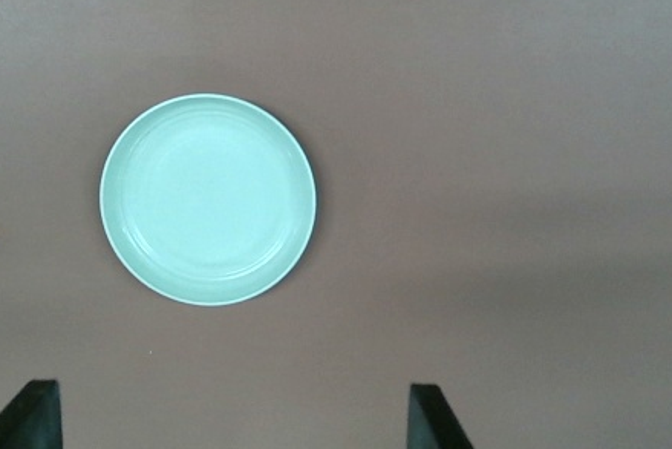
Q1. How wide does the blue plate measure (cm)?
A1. 19.9 cm

